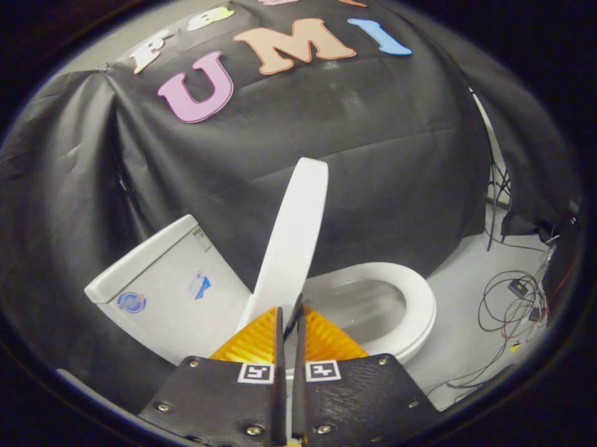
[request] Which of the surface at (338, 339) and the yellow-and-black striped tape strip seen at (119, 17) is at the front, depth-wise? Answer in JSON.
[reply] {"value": null}
[request] Locate any seat and estimate the distance from the camera (centimeters). Answer in JSON.
[reply] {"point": [415, 298], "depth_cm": 34}
[request] At which pixel can you see the tank, and how far away, in centimeters? Answer in JSON.
[reply] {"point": [160, 285], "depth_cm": 29}
